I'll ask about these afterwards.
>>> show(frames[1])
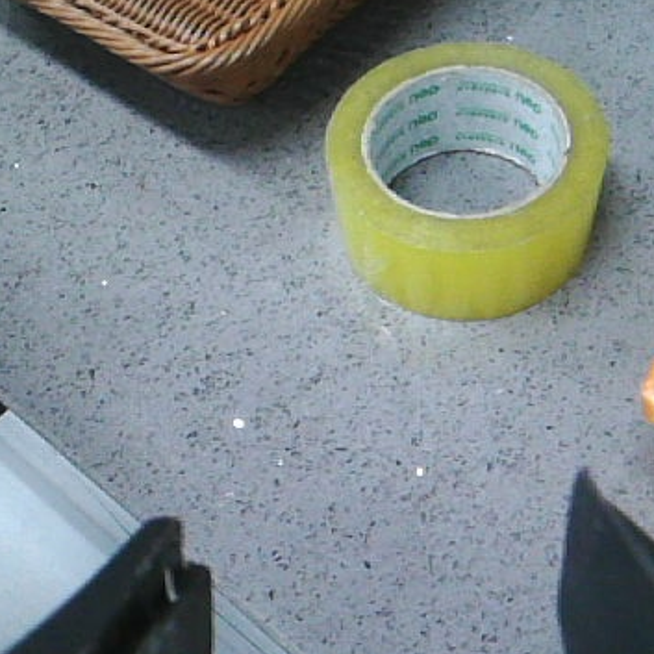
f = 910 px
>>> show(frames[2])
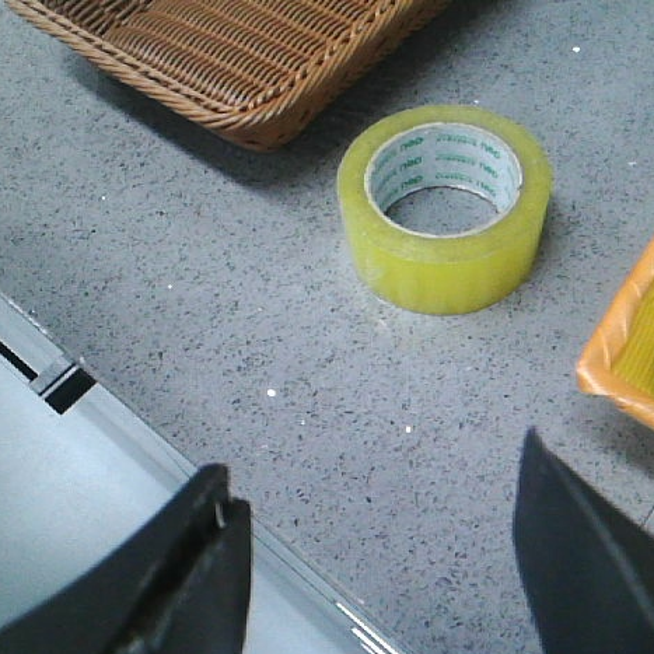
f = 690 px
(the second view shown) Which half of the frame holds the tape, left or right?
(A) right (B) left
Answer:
A
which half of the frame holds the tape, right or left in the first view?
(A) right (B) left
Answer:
A
